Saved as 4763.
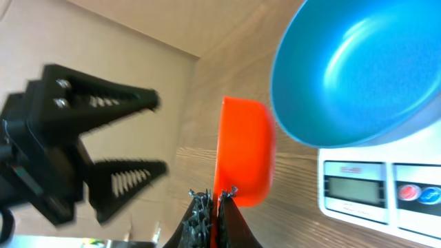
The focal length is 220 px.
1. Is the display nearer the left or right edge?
right
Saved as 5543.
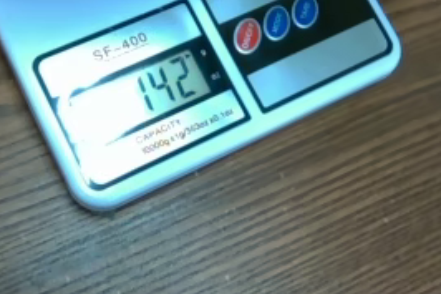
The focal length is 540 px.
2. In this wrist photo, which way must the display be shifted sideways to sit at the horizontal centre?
right
